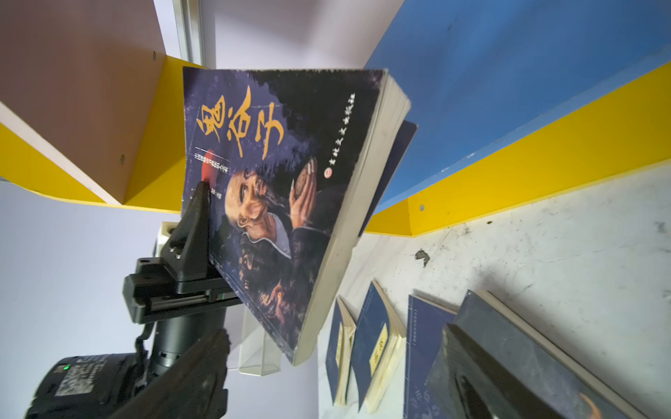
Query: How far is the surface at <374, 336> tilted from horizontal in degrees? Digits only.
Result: 11
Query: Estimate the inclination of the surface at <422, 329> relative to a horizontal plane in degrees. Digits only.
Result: 4
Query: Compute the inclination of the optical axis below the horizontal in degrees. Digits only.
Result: 22
